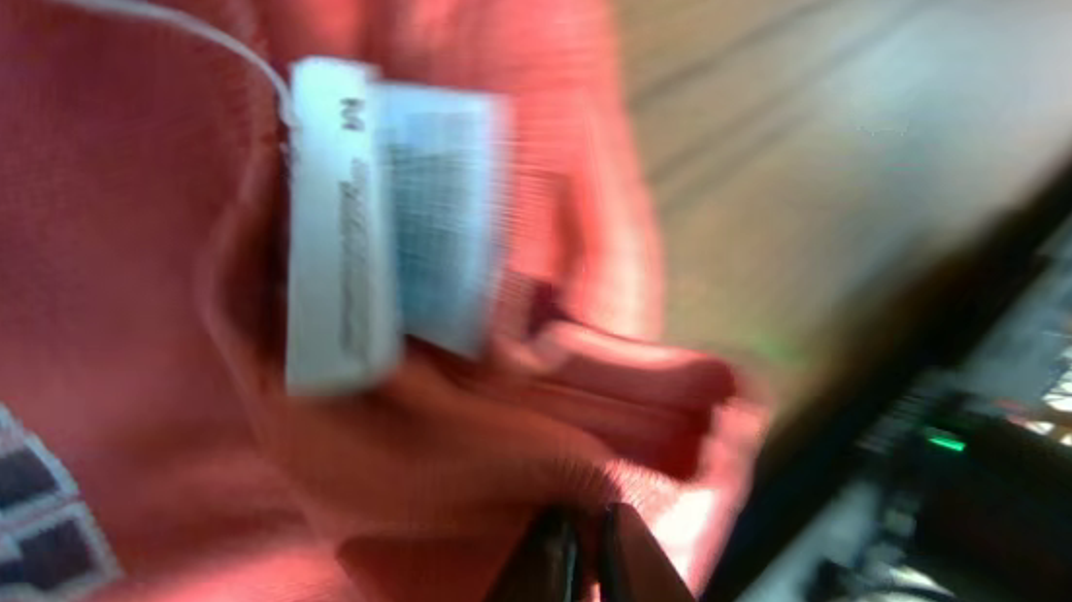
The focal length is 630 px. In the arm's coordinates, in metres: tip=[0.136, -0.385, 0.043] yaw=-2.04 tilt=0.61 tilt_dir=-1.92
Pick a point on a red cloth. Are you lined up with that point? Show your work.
Red cloth: at (313, 521)
Where the gripper would land if it went straight down: (475, 424)
Offset right in the picture ~ -0.029 m
Offset up in the picture ~ -0.022 m
Picture right, in the arm's axes = (cos(yaw), sin(yaw)) = (cos(-2.04), sin(-2.04)) = (-0.452, -0.892)
Picture up, in the arm's axes = (-sin(yaw), cos(yaw)) = (0.892, -0.452)
Move = offset right * picture right + offset up * picture up = -0.029 * (-0.452, -0.892) + (-0.022) * (0.892, -0.452) = (-0.007, 0.036) m
New position = tip + move = (0.136, -0.385) + (-0.007, 0.036) = (0.129, -0.349) m
Length of the move = sqrt((-0.007)**2 + 0.036**2) = 0.037 m
Lined up (within 0.02 m)? 0.037 >= 0.02, so no
